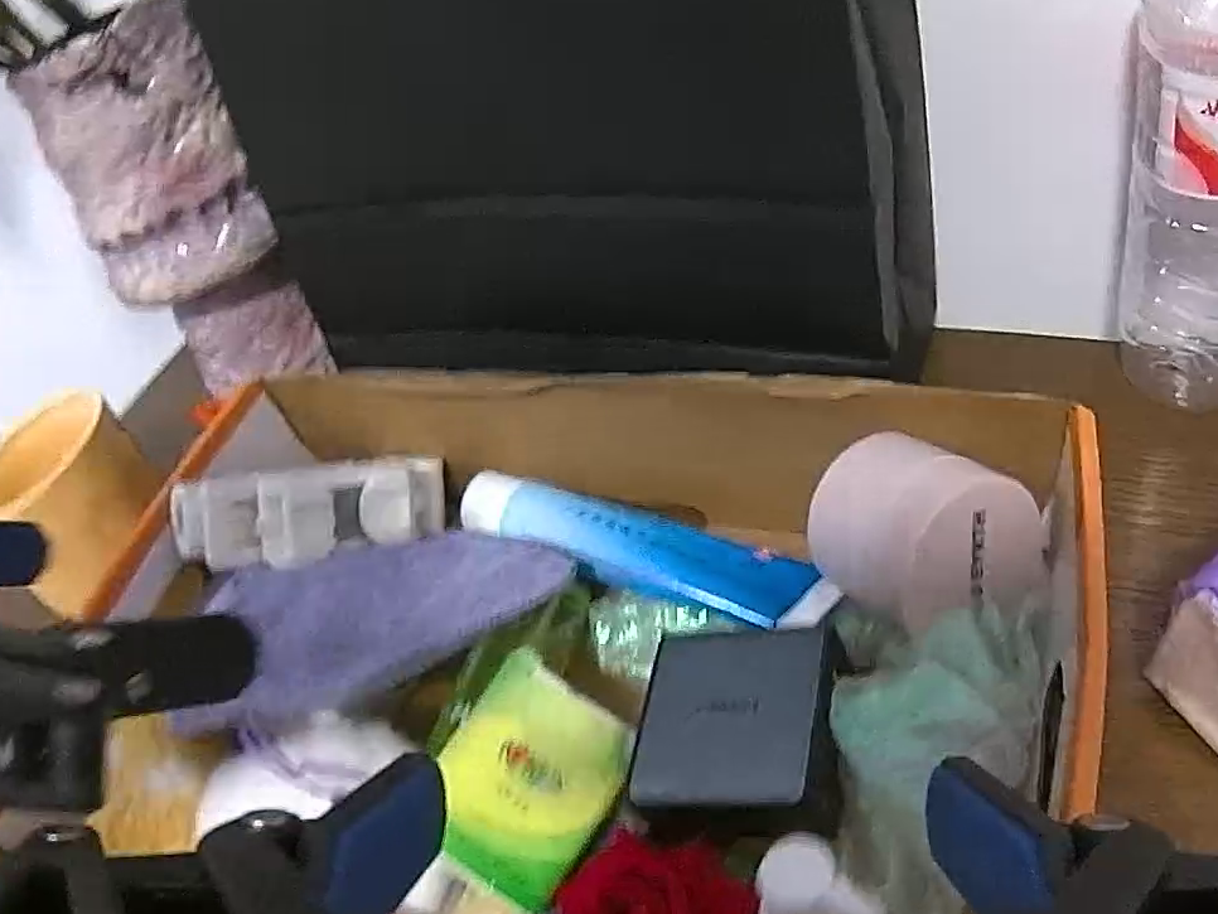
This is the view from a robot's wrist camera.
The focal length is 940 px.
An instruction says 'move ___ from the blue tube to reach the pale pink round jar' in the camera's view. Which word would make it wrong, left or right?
left
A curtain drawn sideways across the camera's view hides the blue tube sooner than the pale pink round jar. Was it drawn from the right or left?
left
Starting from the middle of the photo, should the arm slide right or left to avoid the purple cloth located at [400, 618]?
right
